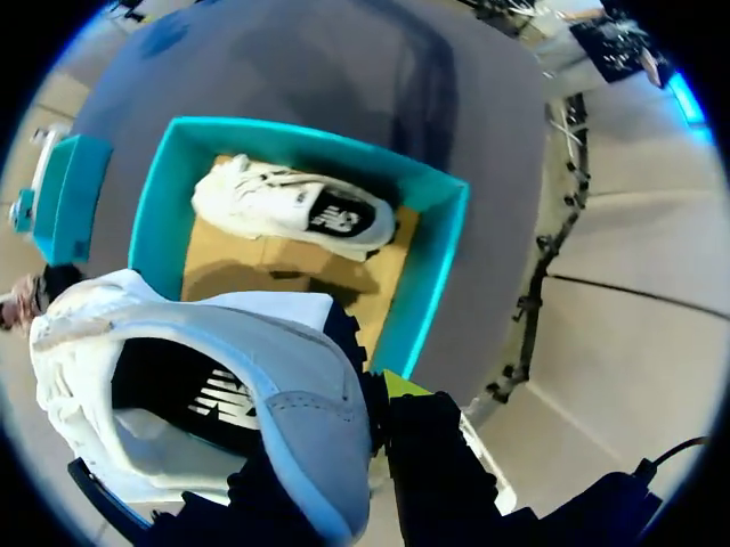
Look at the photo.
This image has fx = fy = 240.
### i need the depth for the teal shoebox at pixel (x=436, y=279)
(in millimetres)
232 mm, roughly.

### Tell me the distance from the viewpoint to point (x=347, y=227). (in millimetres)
305 mm from the camera.

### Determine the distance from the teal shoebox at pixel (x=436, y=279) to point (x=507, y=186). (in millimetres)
approx 289 mm

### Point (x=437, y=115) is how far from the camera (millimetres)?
340 mm from the camera.

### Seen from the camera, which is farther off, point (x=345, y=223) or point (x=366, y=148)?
Probably point (x=345, y=223).

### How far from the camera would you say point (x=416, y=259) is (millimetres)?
311 mm from the camera.

